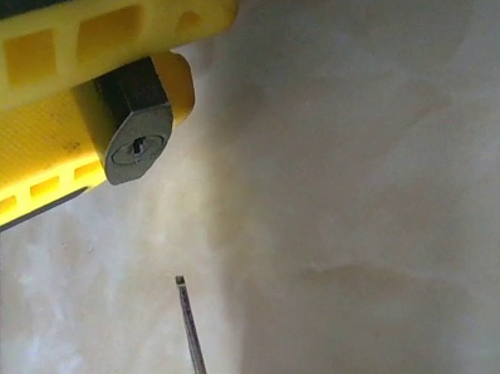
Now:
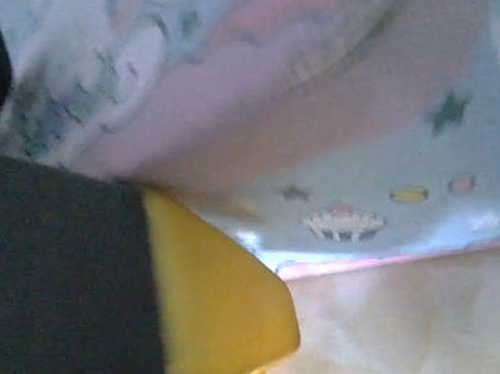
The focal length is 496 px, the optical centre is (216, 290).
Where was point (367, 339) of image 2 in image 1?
[381, 36]
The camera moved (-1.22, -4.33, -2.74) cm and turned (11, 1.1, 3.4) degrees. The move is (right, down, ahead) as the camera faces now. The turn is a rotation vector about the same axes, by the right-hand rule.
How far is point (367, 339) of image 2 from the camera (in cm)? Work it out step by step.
Same point in image 1: (381, 36)
Lens distortion: small
Without the rotation = (381, 36) rotated by (-11, -1.1, -3.4) degrees = (347, 140)
Shift in y = 140 - 339 = -199 px
Pixels from centre = 140 - 290 = -150 px
Depth = (focal length · move down - pixels from centre · move ahead) / shift = (496 · (-4.33) - (-150) · (-2.74)) / (-199) = (-2147.68 - 411) / (-199) = -2558.68 / (-199) = 12.9 cm
